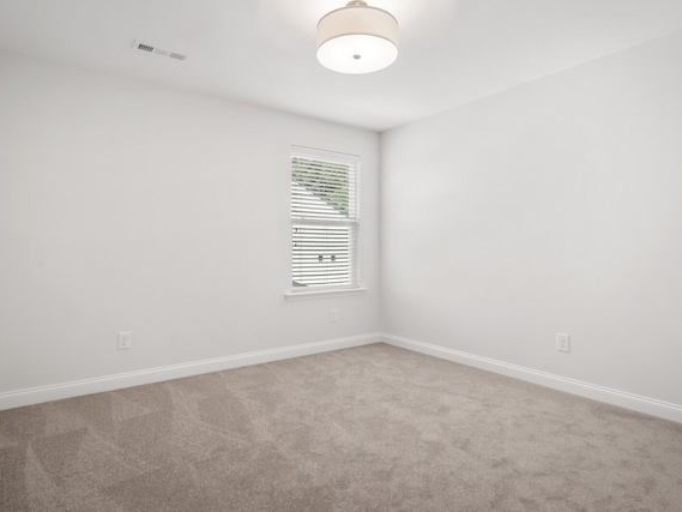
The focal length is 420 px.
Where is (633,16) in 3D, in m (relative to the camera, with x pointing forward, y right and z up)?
(2.45, 1.70, 1.39)

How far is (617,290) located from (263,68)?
2999 millimetres

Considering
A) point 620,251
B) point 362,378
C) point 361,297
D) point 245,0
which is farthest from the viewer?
point 361,297

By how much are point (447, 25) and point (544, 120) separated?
50.9 inches

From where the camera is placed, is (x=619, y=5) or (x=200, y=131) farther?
(x=200, y=131)

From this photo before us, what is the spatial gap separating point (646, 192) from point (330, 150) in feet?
9.09

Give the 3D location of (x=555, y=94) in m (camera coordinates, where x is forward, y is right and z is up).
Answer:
(3.25, 1.66, 1.25)

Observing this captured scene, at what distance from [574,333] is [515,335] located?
0.48m

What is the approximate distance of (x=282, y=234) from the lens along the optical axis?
4.08 meters

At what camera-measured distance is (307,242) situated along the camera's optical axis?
430 cm

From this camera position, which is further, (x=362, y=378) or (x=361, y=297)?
(x=361, y=297)

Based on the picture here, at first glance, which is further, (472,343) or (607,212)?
(472,343)

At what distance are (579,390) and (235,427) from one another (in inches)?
97.5

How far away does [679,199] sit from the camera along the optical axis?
264 cm

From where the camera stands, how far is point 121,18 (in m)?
2.43

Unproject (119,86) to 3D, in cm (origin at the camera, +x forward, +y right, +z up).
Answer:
(321, -172, 131)

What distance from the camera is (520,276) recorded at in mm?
3529

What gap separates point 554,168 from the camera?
10.7ft

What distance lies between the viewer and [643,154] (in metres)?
2.79

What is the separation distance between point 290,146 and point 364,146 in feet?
3.22

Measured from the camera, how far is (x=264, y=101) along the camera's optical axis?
12.4ft

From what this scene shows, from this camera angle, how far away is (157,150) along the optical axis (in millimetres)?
3369

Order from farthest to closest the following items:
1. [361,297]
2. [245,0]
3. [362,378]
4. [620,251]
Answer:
[361,297] > [362,378] > [620,251] > [245,0]
